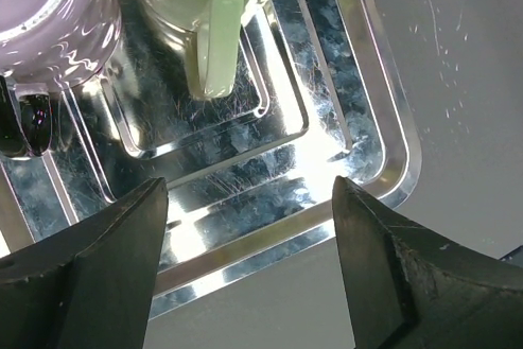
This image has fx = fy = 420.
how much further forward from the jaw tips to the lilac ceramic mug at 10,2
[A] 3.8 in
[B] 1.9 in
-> B
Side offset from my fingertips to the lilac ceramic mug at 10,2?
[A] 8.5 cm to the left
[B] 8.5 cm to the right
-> A
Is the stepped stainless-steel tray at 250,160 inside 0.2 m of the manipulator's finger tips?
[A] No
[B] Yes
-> B
